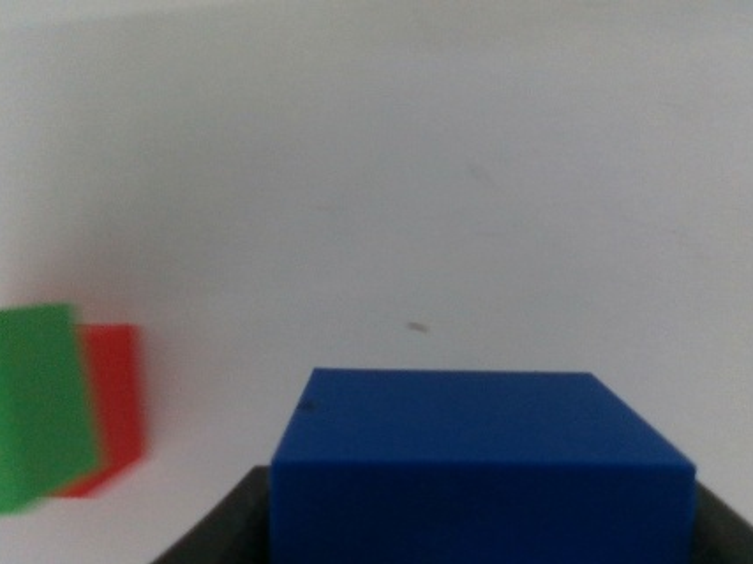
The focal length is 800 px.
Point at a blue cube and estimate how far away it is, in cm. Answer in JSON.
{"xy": [485, 492], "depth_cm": 10.3}
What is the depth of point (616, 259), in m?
0.293
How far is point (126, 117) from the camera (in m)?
0.297
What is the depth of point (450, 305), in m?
0.297
